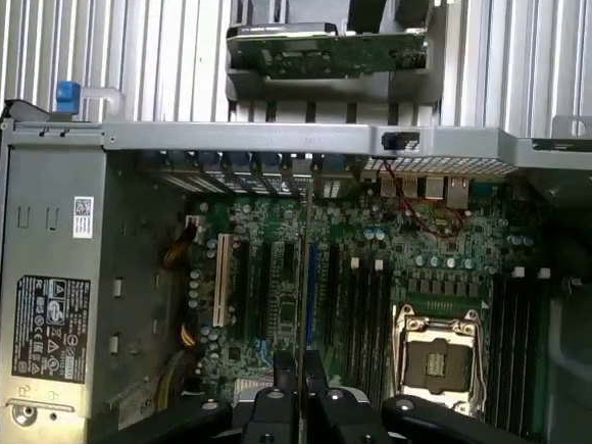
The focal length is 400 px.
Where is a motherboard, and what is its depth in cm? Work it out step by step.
Position in the image: (375, 280)
Edges: (188, 293), (535, 308)
Size in the image = √((535 - 188)² + (308 - 293)²) = 347 px
Actual size ≈ 30.7 cm
Distance from the camera = focal length · actual size / size in the image = 400 · 30.7 / 347 = 35.4 cm
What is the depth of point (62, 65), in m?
0.426
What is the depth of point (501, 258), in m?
0.347
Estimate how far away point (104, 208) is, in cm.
24.6
